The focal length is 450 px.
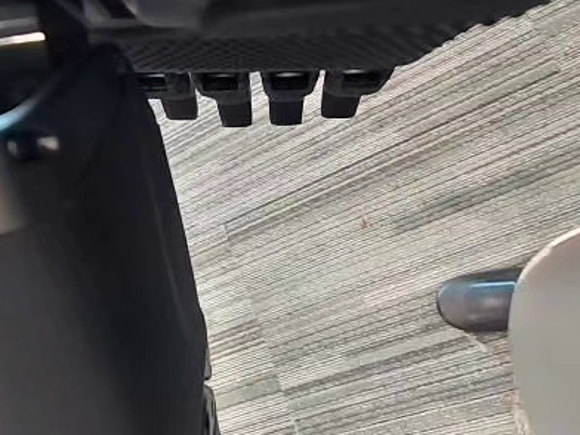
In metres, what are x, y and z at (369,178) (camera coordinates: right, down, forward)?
(0.097, -0.050, 0.566)

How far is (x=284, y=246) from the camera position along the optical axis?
1.996ft

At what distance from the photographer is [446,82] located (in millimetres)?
546

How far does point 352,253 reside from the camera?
0.585 m

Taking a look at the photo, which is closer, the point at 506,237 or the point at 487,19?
the point at 487,19

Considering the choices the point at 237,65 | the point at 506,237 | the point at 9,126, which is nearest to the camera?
the point at 9,126

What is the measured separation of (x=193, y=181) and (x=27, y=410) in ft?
1.986

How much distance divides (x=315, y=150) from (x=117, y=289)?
533 mm

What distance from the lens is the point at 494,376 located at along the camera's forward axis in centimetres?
56.5

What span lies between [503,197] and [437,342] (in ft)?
0.623

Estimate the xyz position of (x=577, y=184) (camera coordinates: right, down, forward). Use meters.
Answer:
(0.302, -0.037, 0.509)

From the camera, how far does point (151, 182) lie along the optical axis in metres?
0.070

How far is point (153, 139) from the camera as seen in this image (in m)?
0.071

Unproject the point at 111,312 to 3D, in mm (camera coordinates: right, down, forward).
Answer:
(-25, 14, 63)

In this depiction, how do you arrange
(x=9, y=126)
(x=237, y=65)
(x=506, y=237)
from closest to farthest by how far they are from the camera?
(x=9, y=126) < (x=237, y=65) < (x=506, y=237)

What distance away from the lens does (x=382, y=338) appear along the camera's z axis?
1.948 feet

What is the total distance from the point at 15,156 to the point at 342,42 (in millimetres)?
52

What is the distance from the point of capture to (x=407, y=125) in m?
0.555

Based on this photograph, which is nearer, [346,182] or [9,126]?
[9,126]

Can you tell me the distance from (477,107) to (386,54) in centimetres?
51.0

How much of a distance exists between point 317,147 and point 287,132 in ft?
0.153

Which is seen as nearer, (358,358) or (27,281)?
(27,281)

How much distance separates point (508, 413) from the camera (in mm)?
565
